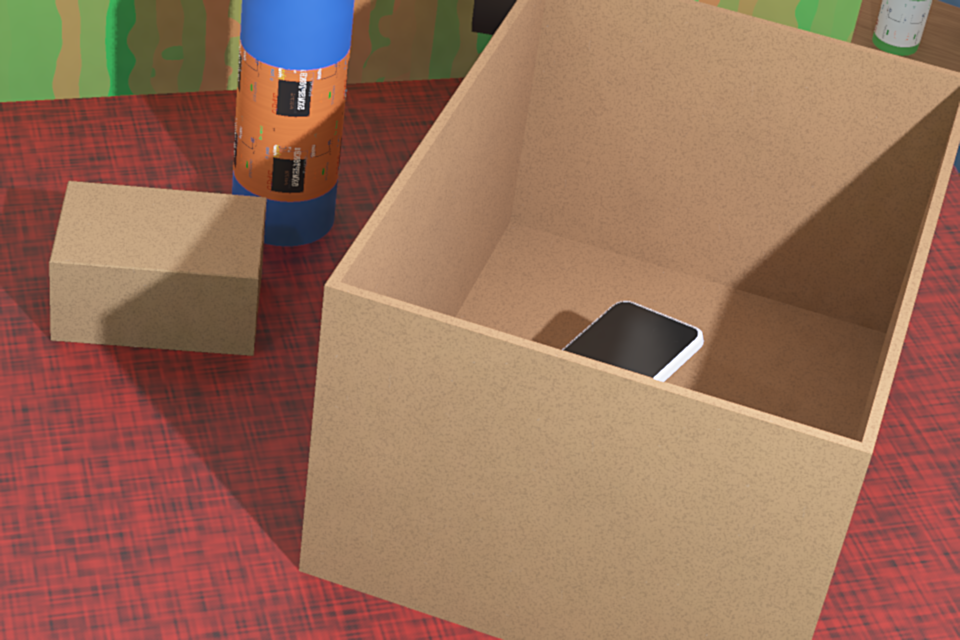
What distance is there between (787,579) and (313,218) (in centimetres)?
50.8

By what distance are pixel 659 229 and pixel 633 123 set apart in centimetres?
8.8

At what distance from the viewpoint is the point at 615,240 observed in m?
1.507

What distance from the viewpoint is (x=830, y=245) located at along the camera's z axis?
144.9cm

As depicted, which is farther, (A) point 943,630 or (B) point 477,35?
(B) point 477,35

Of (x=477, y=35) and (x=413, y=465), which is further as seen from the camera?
(x=477, y=35)

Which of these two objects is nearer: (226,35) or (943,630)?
(943,630)

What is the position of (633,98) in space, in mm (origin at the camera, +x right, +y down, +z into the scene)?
(107, -155, 1431)

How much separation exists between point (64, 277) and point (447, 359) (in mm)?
350

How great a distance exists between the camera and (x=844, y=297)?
1.470 metres

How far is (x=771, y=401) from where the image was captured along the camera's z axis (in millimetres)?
1403

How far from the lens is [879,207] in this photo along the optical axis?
4.652 ft

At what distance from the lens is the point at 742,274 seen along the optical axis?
1.488 m

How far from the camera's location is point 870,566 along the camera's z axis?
1.293 metres

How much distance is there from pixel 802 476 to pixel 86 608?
0.424m

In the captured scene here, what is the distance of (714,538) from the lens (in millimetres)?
1109

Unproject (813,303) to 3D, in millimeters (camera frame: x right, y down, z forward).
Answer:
(241, -12, 1482)
